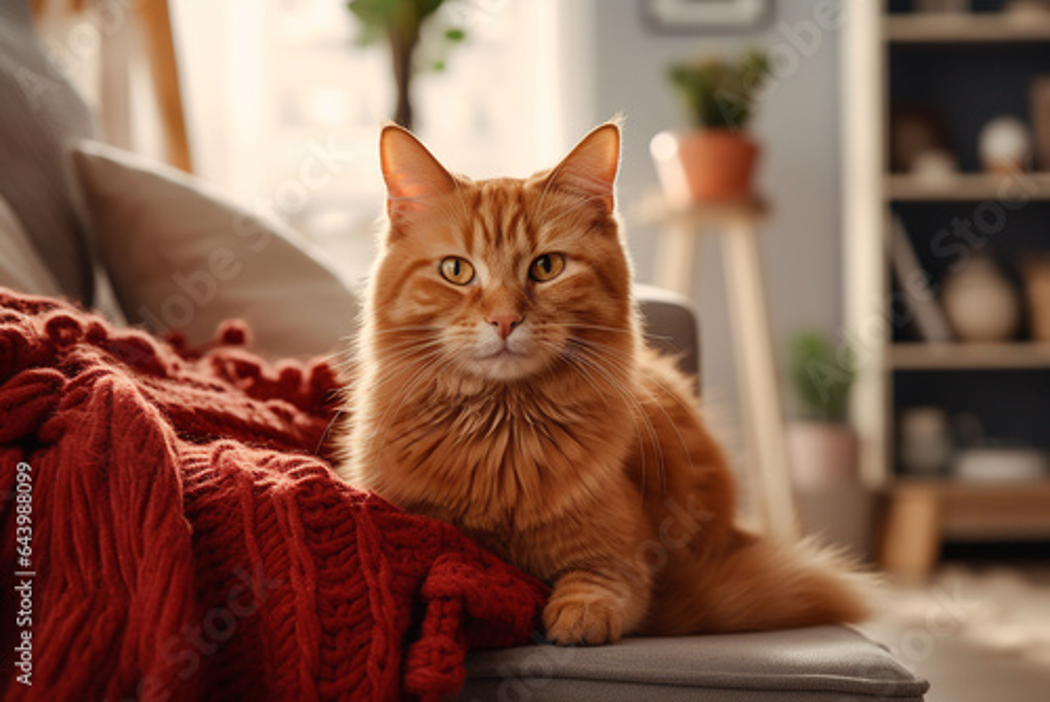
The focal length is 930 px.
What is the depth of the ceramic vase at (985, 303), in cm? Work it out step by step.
Edge pixels: (979, 254), (979, 342)
Physical span ≈ 29.6 cm
Span in the image = 342 - 254 = 88 px
Depth = focal length · physical span / span in the image = 930 · 29.6 / 88 = 312.8 cm
